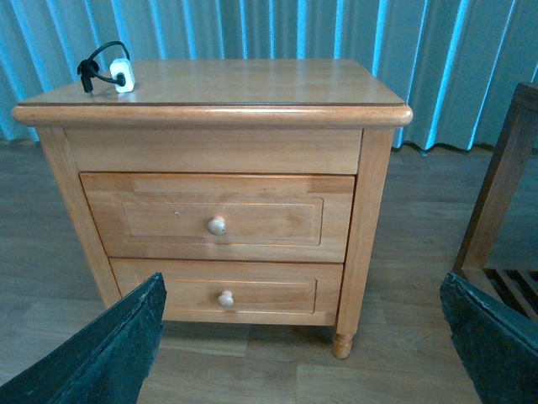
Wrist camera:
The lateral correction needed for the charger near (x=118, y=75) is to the left.
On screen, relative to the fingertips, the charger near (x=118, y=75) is higher.
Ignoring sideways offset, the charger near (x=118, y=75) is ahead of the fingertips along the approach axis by 377 mm.
